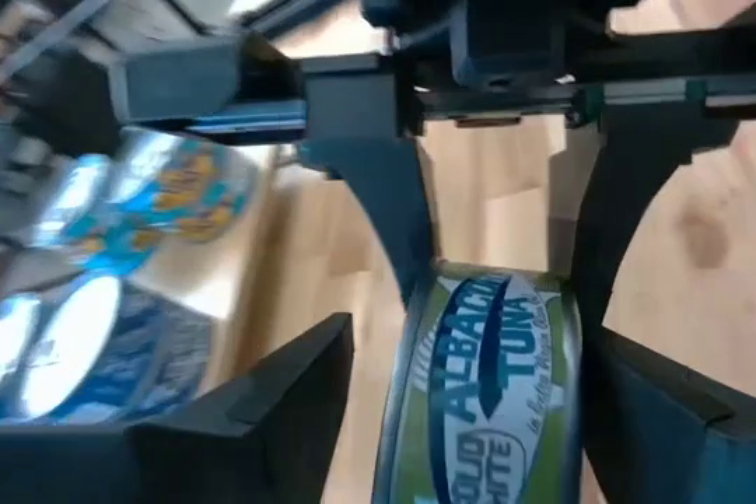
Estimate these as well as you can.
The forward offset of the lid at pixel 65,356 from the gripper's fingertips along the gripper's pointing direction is 0.108 metres.
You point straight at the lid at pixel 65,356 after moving 0.197 metres to the left and 0.075 metres down.
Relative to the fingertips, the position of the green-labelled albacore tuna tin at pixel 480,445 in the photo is lower.
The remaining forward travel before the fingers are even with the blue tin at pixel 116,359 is 0.102 metres.
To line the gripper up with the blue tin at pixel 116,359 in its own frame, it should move 0.165 metres to the left and 0.073 metres down.
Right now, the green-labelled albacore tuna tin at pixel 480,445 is 0.033 metres from the gripper tips.
